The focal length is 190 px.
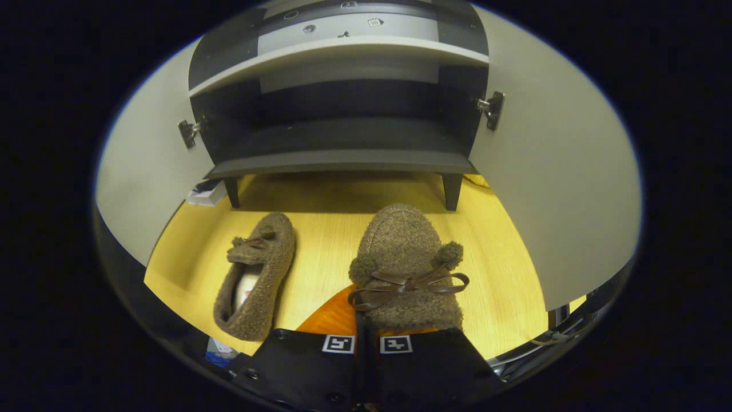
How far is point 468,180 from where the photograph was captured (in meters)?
0.405

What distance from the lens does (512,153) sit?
13.9cm

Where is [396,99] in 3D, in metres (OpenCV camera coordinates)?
(0.074, -0.317, 0.373)

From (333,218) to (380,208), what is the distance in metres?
0.089

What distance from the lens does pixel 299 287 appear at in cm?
22.1

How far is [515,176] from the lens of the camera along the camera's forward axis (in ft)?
0.466

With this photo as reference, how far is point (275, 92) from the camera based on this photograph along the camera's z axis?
34.0 cm

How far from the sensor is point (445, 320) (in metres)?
0.082

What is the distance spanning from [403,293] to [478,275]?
20.7 cm

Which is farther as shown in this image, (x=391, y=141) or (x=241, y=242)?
(x=391, y=141)

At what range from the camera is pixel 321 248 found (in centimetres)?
27.2

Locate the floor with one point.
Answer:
(503, 274)

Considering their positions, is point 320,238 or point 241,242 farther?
point 320,238

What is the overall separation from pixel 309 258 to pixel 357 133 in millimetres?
263

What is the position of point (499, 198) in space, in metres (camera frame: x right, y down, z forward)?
(0.159, -0.016, 0.174)

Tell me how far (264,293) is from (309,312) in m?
0.070

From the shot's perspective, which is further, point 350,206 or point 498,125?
point 350,206

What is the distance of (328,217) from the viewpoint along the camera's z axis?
31.9 cm
